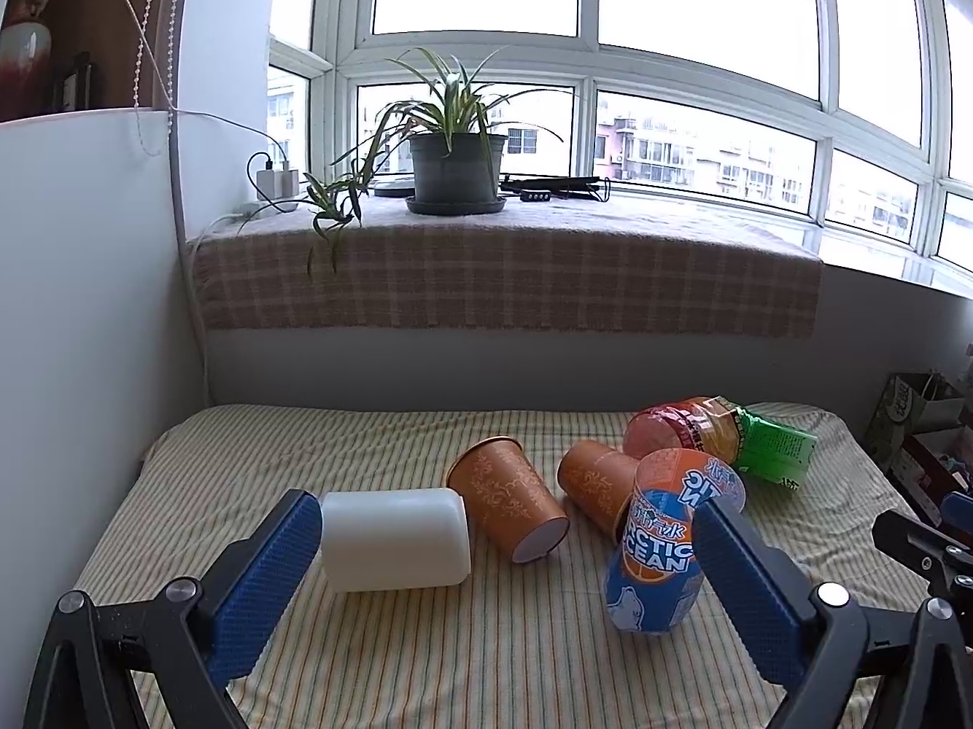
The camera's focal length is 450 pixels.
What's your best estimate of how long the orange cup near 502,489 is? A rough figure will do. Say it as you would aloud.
One hundred millimetres
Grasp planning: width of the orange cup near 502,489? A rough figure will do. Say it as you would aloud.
Fifty-seven millimetres
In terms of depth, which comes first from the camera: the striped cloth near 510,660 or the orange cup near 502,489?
The striped cloth
